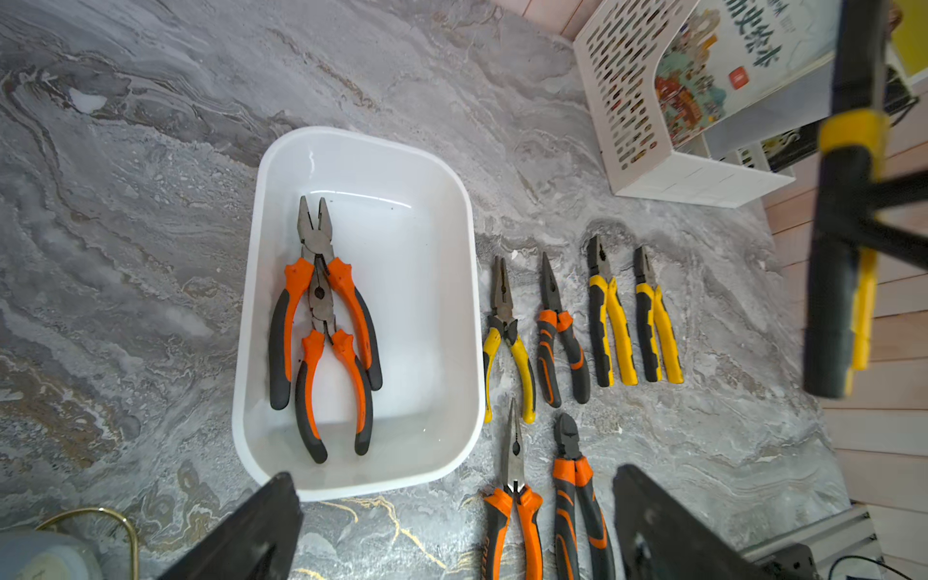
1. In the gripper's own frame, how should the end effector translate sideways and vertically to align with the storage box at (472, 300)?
Right by 0.5 inches, down by 1.3 inches.
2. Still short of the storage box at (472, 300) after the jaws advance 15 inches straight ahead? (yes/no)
No.
